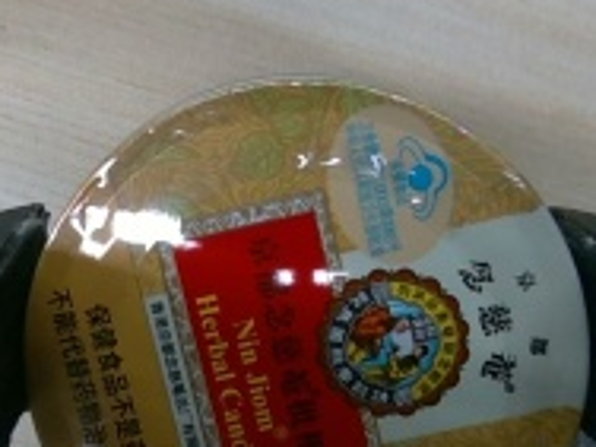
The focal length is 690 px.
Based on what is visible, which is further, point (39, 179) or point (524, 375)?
point (39, 179)

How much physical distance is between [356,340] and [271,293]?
11mm

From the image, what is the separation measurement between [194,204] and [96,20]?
8.1 centimetres

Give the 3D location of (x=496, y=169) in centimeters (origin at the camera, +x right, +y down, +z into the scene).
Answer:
(2.1, -0.6, 7.7)

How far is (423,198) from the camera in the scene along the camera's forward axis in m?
0.075

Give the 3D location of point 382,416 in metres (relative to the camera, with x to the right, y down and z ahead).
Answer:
(0.009, 0.021, 0.076)

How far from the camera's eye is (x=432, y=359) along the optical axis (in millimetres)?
76

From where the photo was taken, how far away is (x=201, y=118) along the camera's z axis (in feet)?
0.241

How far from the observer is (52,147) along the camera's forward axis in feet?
0.451

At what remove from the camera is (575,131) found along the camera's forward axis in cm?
14.4

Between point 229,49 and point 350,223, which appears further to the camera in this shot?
point 229,49

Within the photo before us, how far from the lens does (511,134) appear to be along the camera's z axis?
143 millimetres

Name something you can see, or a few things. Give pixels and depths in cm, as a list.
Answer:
- round candy tin [309,334]: 7.4 cm

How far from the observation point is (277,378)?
0.245 ft

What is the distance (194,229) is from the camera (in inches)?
2.85

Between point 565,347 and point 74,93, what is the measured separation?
10.3cm
